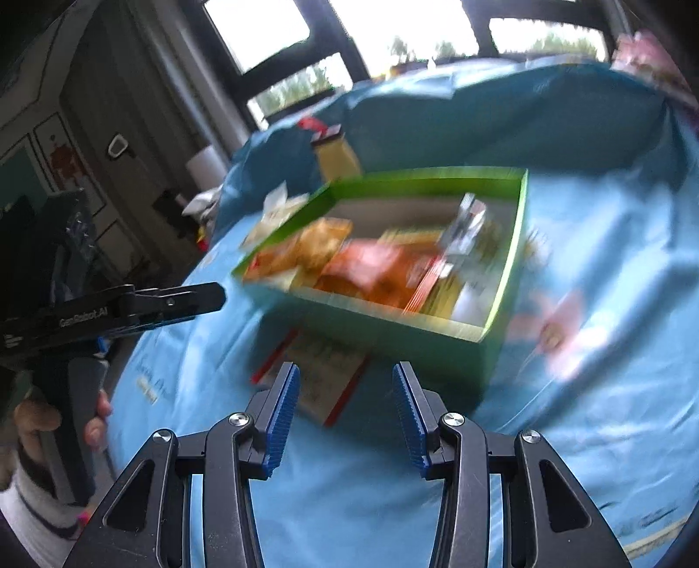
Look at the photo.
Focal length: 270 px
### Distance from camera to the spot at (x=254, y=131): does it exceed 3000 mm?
No

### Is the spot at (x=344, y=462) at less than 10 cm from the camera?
No

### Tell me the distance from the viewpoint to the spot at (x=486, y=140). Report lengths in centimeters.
35.3 cm

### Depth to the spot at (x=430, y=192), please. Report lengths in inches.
11.0 in

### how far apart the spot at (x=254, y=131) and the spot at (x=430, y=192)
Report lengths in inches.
52.7 in

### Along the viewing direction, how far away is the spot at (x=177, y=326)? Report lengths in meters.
0.394 m

